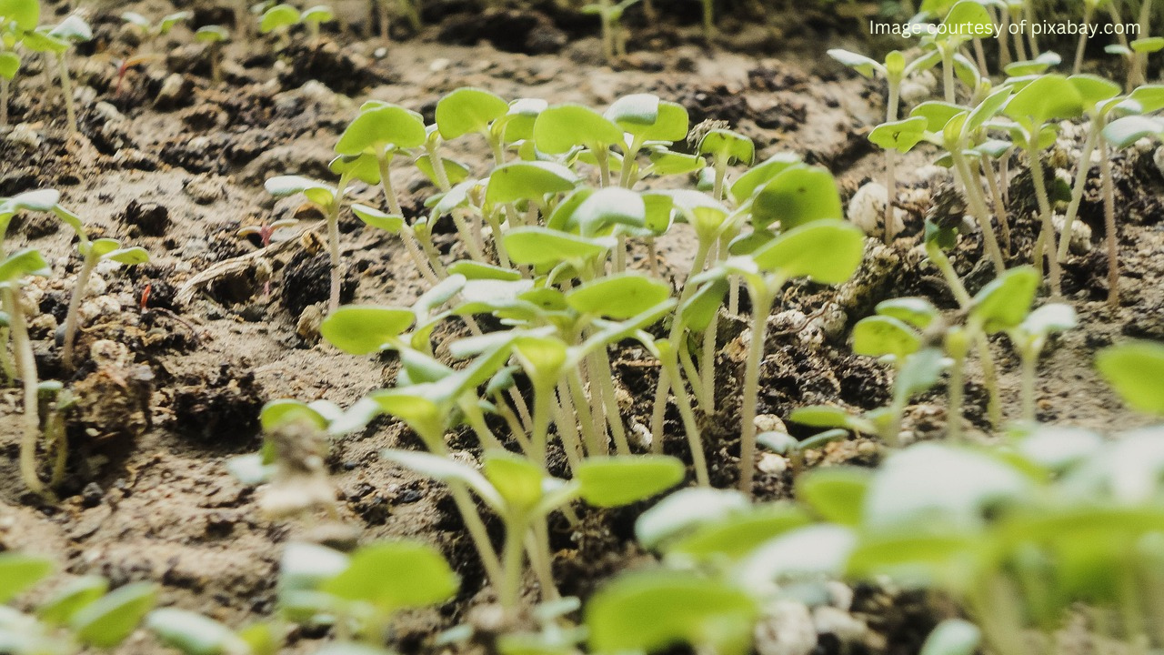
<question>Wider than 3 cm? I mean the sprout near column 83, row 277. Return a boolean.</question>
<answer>false</answer>
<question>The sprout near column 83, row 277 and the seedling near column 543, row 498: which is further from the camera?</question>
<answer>the sprout</answer>
